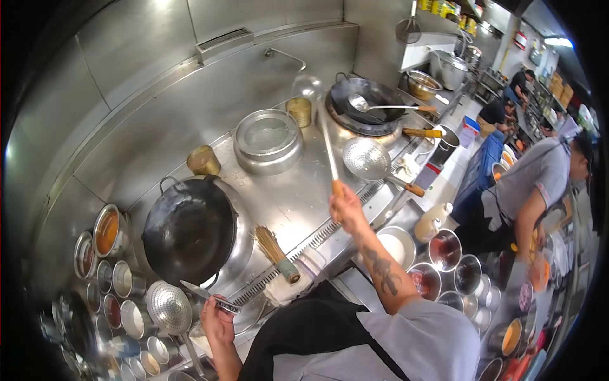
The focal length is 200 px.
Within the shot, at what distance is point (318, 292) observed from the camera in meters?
1.372

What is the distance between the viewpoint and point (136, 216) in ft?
2.729

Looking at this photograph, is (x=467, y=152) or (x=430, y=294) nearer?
(x=430, y=294)

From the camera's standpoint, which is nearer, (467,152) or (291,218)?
(291,218)

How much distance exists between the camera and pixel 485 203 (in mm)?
663

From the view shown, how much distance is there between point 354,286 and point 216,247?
3.223 ft

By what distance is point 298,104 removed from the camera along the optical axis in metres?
1.148

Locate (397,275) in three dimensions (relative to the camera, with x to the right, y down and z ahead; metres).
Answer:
(0.219, 0.212, 0.396)

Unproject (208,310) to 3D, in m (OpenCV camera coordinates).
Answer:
(-0.213, 0.275, 0.331)

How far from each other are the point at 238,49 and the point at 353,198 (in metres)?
0.844

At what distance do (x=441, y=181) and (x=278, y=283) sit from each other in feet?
6.504

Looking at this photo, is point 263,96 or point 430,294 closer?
point 430,294

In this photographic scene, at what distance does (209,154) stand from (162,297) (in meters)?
0.737

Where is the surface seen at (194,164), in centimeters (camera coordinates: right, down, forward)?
(-56.5, -11.1, 88.0)

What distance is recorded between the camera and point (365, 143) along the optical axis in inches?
37.66

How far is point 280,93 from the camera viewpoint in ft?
4.162

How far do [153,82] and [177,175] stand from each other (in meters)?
0.509

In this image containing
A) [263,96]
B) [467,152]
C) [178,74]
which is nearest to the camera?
[178,74]

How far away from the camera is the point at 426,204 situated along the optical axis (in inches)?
64.50

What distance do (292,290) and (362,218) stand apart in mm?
384

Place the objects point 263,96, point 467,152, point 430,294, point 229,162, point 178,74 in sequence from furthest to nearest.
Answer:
point 467,152 → point 263,96 → point 229,162 → point 178,74 → point 430,294

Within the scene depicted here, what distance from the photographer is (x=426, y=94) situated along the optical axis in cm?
115.4

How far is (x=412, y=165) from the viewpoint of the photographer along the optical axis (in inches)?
34.73
